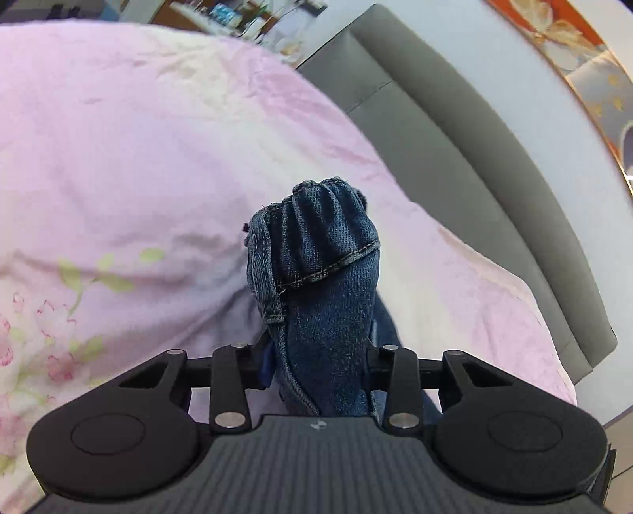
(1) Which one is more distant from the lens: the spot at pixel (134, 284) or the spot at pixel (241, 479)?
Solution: The spot at pixel (134, 284).
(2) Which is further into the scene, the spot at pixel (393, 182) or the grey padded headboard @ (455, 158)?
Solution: The grey padded headboard @ (455, 158).
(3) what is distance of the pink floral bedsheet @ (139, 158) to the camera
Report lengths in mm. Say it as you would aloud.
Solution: Two hundred twelve millimetres.
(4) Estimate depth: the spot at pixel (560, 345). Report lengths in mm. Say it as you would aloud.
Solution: Nine hundred fourteen millimetres.
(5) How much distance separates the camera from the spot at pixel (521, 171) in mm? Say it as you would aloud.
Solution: Eight hundred ninety-four millimetres.
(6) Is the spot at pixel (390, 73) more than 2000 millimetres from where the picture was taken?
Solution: No.
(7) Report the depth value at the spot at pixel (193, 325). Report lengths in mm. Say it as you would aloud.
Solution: One hundred seventy-eight millimetres.
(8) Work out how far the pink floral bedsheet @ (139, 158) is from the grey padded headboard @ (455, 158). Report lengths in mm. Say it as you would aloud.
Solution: Nine hundred eighty-nine millimetres.
